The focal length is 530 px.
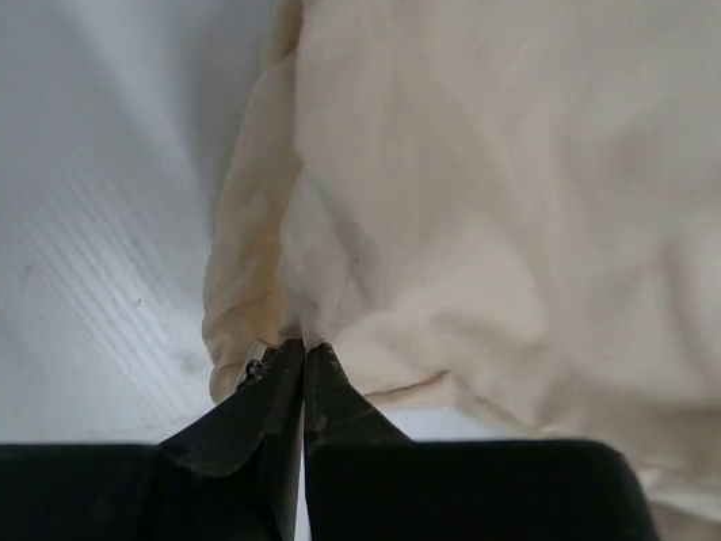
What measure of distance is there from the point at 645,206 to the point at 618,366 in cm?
8.1

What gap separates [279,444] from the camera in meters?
0.076

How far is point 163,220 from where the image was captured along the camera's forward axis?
0.177 meters

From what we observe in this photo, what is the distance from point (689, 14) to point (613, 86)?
33mm

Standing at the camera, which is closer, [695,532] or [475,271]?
[475,271]

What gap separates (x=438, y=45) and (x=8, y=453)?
17.7 cm

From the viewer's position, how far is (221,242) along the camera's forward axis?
0.179m

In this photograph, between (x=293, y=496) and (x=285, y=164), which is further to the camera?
(x=285, y=164)

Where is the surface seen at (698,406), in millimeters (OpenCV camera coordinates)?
(170, 68, 270)

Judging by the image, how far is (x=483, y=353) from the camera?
240 millimetres

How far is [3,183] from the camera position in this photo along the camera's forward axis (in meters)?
0.157

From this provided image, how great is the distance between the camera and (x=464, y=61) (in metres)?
0.184

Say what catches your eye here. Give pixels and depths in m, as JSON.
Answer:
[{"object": "trousers", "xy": [508, 166], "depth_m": 0.206}]

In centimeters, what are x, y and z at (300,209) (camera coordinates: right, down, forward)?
(-2.1, -2.1, 18.4)

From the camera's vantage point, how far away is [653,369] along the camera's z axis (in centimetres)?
26.5

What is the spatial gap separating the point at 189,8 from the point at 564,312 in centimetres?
19.4

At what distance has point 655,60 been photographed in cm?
20.2
